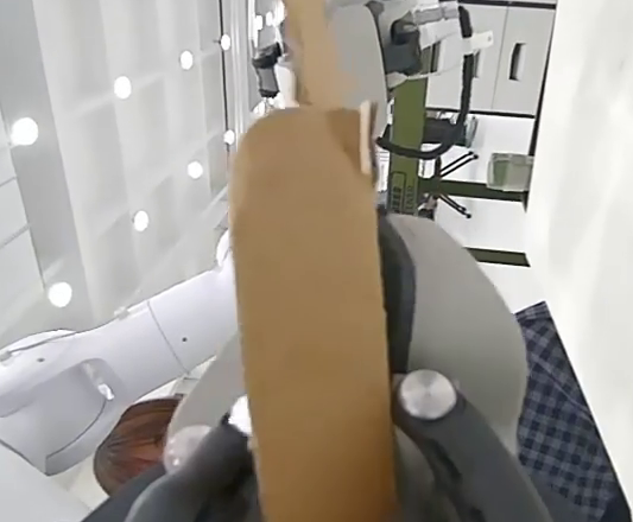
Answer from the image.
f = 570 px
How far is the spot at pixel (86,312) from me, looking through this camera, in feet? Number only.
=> 17.6
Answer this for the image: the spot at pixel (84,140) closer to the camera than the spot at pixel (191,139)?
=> Yep.
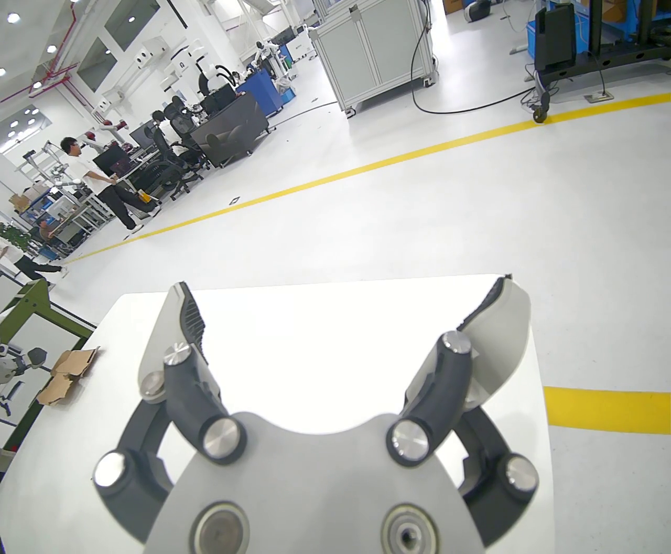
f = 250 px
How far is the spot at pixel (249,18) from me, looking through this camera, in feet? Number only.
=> 12.5
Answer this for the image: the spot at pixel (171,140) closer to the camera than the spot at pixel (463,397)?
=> Nope.
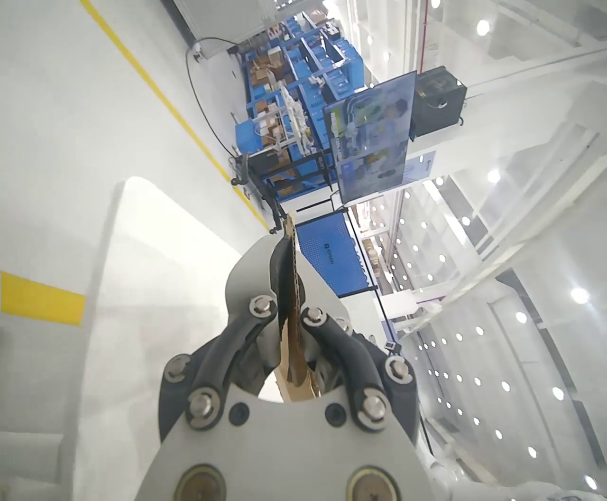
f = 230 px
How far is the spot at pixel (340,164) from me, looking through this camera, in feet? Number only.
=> 8.1
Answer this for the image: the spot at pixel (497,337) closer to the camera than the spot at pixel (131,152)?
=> Nope.
